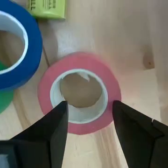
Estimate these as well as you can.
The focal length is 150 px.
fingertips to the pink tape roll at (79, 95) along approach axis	1.2 in
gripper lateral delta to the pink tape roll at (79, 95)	left 0.4 in
